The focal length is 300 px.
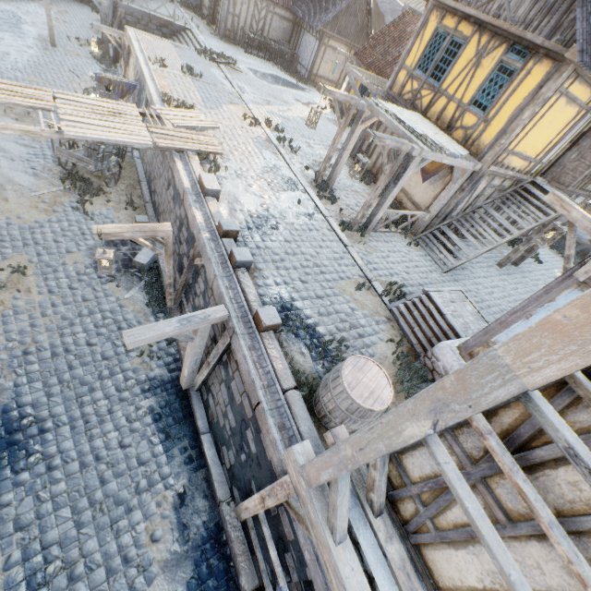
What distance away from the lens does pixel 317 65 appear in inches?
811

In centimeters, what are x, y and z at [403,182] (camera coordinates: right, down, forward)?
(320, -337, 880)

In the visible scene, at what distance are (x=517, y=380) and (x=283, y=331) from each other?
15.8ft

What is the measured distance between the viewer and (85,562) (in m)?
5.16

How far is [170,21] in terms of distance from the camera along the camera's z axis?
730 inches

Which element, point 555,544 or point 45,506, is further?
point 45,506

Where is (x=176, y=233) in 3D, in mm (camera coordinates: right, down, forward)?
(-3683, -1935, 9172)

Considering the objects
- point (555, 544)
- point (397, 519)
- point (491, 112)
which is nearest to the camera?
point (555, 544)

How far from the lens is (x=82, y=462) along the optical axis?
20.1 feet

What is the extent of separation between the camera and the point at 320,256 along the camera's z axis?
8.32 m

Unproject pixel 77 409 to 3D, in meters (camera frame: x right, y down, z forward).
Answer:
(-4.97, 2.60, 6.73)

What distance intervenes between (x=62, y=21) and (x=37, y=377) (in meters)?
27.1

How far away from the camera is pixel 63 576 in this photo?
4977 millimetres

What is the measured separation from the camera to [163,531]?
5.75m

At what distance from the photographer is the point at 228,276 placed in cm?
650

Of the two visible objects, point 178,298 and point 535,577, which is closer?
point 535,577

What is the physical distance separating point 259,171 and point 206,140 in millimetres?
1890

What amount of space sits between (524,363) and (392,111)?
10.1 meters

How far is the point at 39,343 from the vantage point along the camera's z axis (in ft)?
24.0

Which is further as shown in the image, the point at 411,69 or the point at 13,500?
the point at 411,69

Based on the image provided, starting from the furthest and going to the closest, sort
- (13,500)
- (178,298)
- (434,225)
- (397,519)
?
1. (434,225)
2. (178,298)
3. (13,500)
4. (397,519)

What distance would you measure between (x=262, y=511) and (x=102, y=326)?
633 cm

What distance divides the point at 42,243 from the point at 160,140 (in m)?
4.83
